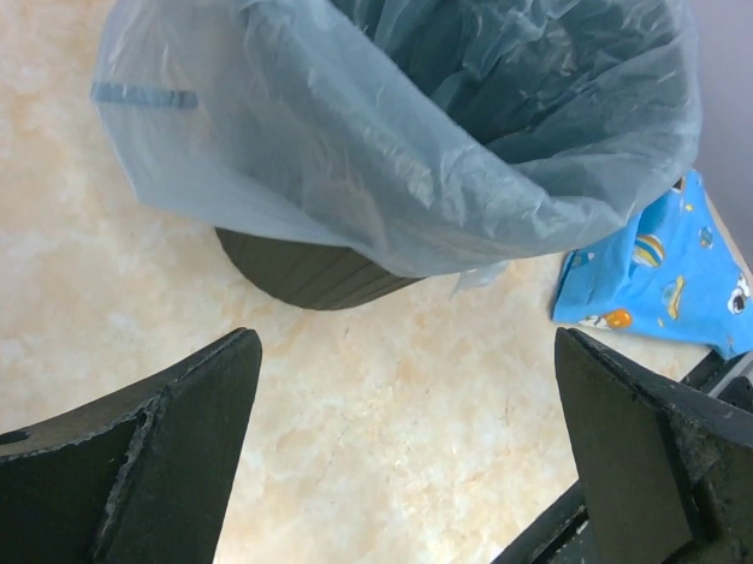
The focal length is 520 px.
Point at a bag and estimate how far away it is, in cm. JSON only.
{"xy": [391, 120], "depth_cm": 17.7}
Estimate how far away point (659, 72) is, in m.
0.268
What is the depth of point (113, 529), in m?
0.077
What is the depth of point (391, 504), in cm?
41.5
